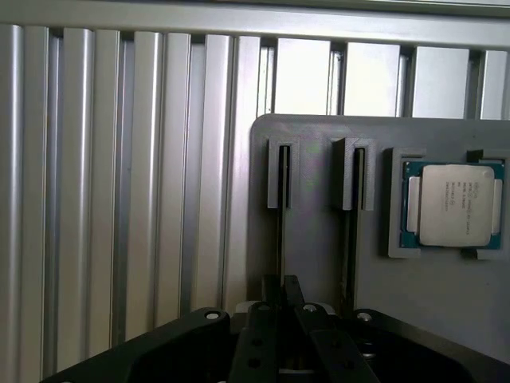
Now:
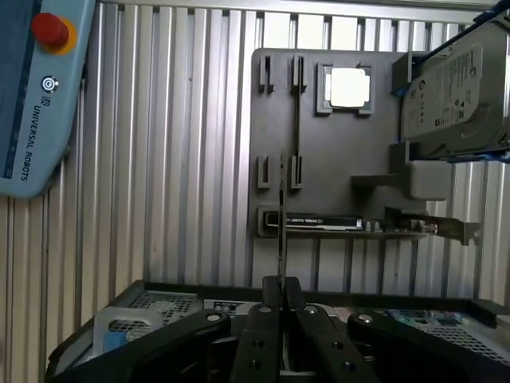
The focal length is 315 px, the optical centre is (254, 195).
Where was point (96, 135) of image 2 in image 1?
out of view
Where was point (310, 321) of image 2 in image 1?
on the gripper
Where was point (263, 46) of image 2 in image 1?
[274, 108]
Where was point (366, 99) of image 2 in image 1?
[495, 229]
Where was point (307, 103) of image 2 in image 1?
[364, 229]
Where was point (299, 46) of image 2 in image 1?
[349, 109]
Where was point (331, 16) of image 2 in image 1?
[413, 44]
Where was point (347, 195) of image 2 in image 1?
out of view
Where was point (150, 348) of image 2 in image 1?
on the gripper
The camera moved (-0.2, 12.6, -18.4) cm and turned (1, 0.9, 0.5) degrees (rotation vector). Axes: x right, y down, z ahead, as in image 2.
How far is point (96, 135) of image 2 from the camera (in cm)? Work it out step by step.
Match in image 1: out of view, so can't triangulate
Depth by eye ≈ 36.1 cm
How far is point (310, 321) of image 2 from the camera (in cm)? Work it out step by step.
Match in image 1: it moves with the camera, so can't triangulate
Depth by eye ≈ 10.0 cm
